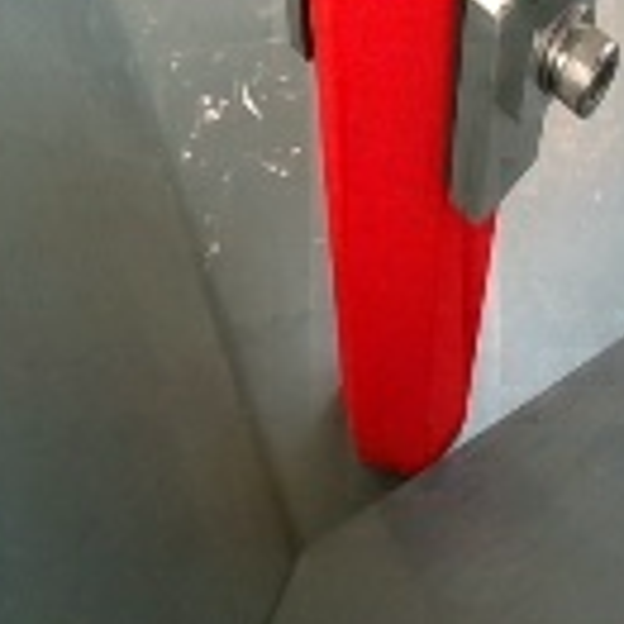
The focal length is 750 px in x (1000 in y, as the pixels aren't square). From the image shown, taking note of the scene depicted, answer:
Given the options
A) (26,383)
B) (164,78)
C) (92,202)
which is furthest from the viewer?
(164,78)

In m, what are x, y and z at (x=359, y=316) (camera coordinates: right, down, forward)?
(0.011, 0.001, 0.173)

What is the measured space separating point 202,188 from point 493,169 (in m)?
0.172

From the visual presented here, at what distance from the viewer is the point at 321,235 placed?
0.881ft

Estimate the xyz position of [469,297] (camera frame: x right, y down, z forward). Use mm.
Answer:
(36, -3, 168)

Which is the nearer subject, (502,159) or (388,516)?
(502,159)

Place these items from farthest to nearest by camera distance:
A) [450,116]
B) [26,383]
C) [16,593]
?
[26,383] → [16,593] → [450,116]

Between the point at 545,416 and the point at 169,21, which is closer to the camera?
the point at 545,416

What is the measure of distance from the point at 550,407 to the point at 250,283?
106 millimetres

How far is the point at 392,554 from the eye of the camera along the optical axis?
0.204 m

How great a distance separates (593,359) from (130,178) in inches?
6.38

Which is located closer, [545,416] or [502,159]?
[502,159]

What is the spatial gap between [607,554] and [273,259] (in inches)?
5.48

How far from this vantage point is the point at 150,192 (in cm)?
25.7

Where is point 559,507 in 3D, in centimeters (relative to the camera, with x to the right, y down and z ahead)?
(6.3, 3.7, 18.8)

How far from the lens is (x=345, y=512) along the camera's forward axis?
0.766 ft

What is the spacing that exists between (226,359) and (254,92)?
0.092 metres

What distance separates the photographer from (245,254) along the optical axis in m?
0.267

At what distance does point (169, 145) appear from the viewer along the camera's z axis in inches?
11.22

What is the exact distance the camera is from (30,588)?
0.165m

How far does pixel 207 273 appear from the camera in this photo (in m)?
0.265

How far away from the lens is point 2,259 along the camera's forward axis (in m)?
0.203

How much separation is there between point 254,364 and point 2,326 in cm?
8.4
